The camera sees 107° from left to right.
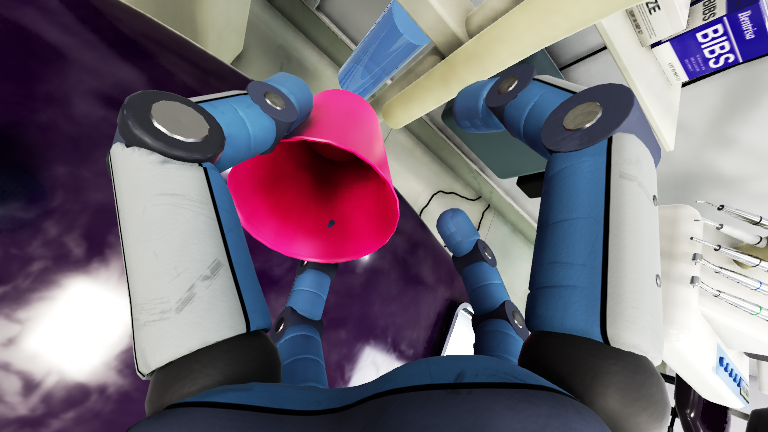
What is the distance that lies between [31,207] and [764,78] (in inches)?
40.05

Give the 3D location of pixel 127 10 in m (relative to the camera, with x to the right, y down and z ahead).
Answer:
(-0.251, -0.201, 0.282)

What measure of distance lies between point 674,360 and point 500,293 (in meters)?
0.710

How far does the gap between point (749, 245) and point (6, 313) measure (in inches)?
39.14

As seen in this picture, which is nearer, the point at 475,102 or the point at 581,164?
the point at 581,164

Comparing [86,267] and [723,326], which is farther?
[723,326]

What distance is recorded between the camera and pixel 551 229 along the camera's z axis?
53 mm

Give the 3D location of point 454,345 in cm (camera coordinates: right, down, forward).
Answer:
(11.6, 21.3, 47.3)

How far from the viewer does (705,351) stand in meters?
0.522

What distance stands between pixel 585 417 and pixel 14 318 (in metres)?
0.352

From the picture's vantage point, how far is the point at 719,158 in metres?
0.661

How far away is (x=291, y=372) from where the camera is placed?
102 mm

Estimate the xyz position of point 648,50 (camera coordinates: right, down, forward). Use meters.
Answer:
(0.371, -0.232, 0.403)

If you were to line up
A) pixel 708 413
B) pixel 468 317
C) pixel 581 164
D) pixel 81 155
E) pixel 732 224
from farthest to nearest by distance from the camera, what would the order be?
pixel 708 413, pixel 732 224, pixel 468 317, pixel 81 155, pixel 581 164

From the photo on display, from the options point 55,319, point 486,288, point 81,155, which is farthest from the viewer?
point 81,155

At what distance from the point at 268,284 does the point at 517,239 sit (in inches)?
50.41

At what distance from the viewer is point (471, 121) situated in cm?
10.5

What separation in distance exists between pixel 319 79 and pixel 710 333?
43.08 inches

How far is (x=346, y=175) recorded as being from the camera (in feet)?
0.586

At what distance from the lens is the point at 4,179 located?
22.3 cm

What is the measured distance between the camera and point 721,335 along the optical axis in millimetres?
558

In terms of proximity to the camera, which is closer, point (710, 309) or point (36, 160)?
point (36, 160)

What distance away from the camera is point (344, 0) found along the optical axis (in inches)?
28.65
